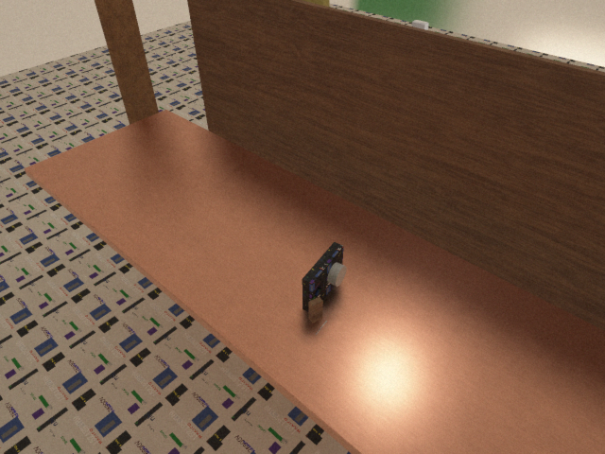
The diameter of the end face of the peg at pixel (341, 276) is 51 millimeters.
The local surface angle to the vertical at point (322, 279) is 1°.
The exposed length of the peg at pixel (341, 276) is 22 millimeters.
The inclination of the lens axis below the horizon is 41°.
